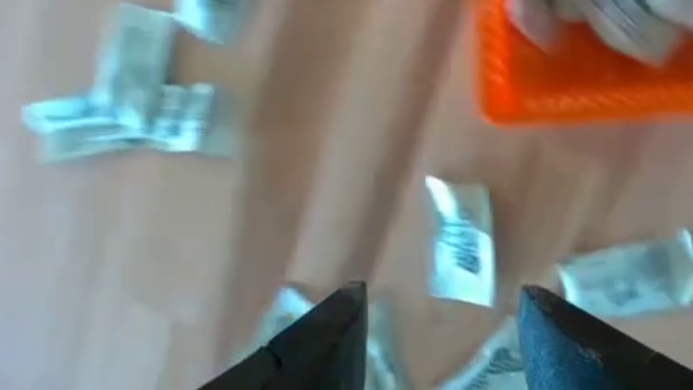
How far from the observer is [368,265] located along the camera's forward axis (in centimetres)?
26.9

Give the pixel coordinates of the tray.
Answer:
(639, 83)

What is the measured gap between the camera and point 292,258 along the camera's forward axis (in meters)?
0.280

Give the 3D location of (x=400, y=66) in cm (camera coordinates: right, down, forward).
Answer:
(2.7, -6.3, 25.4)

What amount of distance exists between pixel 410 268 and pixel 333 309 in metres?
0.176

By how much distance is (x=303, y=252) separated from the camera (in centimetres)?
27.8

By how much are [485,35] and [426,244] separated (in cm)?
11.0

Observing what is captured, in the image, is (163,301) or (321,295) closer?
(321,295)

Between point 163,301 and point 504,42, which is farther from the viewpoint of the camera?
point 163,301

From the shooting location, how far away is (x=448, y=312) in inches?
10.27

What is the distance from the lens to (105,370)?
0.319 m

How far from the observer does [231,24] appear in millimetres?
272

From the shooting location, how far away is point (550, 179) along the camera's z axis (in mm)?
240

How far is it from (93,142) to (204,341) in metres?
0.126

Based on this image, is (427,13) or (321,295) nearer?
(427,13)

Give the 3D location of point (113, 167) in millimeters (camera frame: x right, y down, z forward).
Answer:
(-127, -14, 300)

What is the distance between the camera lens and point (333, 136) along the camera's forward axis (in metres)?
0.266
